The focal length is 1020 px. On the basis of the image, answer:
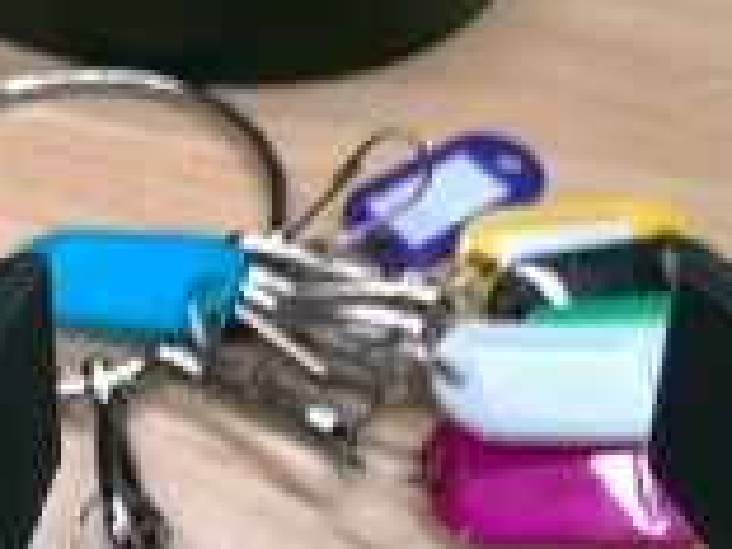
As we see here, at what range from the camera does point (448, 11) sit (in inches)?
9.25

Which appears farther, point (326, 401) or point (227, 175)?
point (227, 175)

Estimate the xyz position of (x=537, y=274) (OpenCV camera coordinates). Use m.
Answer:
(0.029, 0.000, 0.179)

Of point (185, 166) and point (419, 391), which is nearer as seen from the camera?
point (419, 391)

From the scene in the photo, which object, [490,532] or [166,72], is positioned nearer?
[490,532]

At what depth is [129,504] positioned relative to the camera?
145 millimetres

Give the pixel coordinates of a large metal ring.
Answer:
[39,161]

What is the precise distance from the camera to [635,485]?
0.155 metres

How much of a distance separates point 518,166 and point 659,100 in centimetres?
4.4

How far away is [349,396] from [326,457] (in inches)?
0.45

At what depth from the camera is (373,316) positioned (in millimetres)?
166

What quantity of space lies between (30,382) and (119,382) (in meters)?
0.066

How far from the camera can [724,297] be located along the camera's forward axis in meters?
0.095

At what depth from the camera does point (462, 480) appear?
15.1 cm

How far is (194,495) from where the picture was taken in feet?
0.501

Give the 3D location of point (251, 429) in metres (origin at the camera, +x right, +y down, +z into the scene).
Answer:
(-0.019, 0.025, 0.162)

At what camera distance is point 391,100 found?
0.735 ft

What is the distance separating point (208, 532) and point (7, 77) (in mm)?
121
